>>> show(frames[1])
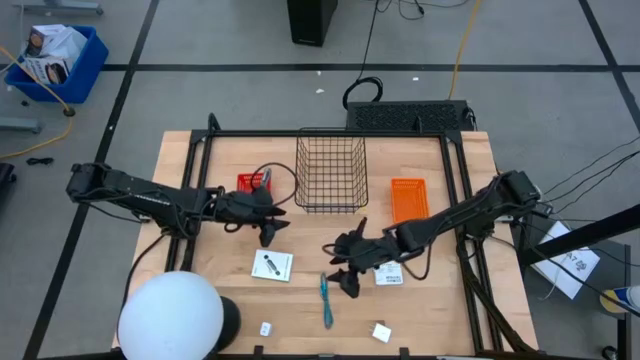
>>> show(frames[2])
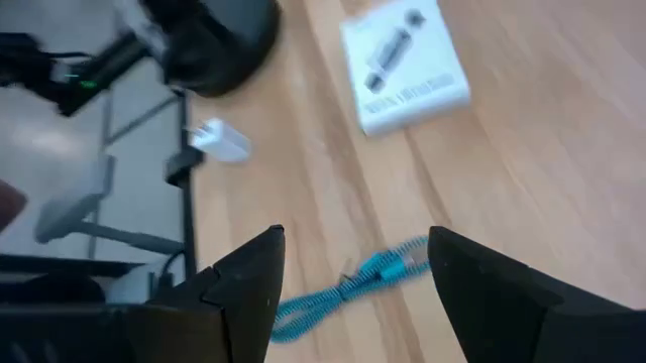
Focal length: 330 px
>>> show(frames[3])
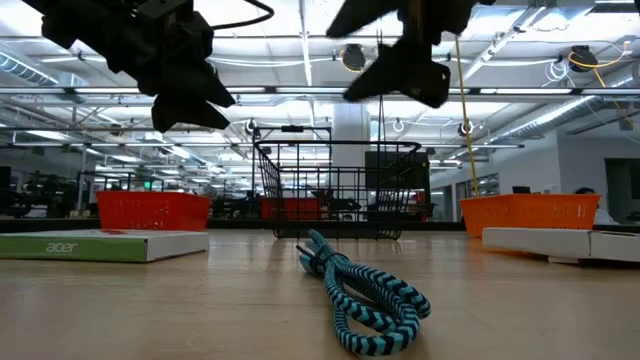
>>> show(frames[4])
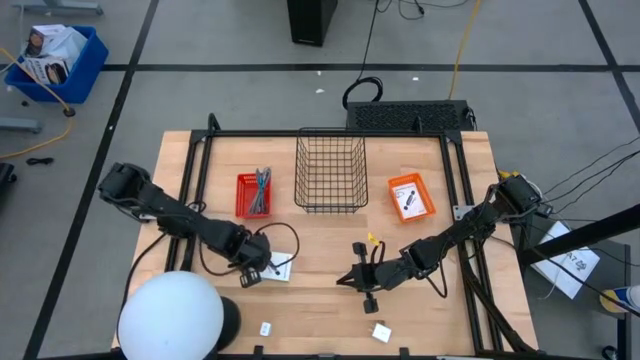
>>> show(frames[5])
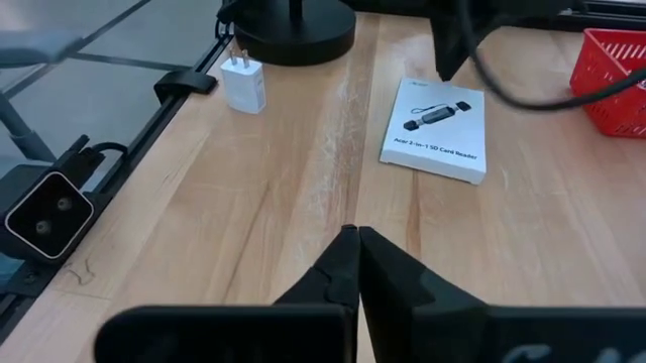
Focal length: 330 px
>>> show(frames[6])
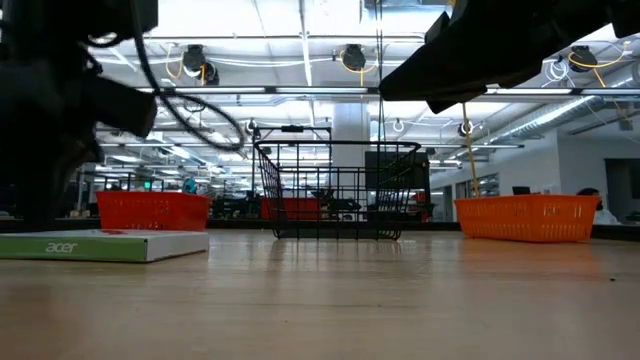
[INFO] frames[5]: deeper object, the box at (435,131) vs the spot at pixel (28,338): The box at (435,131)
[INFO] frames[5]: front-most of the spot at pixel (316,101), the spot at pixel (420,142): The spot at pixel (420,142)
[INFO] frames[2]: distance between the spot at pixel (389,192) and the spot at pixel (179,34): 31.1 cm
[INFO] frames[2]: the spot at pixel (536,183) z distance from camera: 20.3 cm
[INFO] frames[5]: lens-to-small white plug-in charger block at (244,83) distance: 29.2 cm
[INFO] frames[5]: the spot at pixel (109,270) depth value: 20.6 cm
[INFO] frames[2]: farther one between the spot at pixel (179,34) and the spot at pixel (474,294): The spot at pixel (179,34)
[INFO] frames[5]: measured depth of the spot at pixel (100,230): 22.5 cm
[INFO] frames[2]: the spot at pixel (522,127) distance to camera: 21.7 cm
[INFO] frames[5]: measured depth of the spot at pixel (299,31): 37.6 cm
